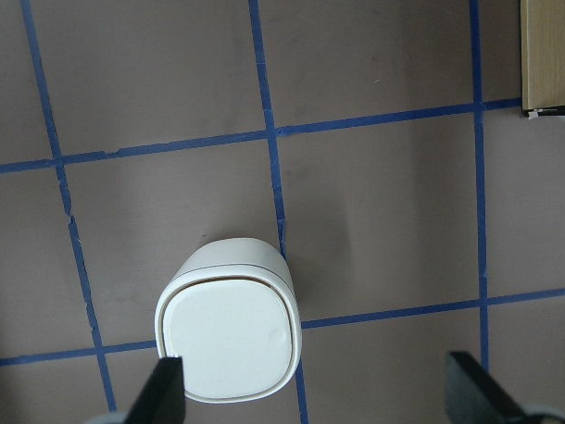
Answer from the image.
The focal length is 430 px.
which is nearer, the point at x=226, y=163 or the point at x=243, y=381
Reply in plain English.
The point at x=243, y=381 is the nearer one.
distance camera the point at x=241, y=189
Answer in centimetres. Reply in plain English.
Roughly 49.8 centimetres from the viewpoint.
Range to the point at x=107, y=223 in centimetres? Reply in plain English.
50.3 centimetres or so.
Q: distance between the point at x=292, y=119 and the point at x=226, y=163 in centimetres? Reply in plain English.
~9.0 centimetres
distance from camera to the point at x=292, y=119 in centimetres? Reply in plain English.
It's roughly 48.3 centimetres from the lens.
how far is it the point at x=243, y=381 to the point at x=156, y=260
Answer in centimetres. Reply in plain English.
Estimated: 19.1 centimetres.
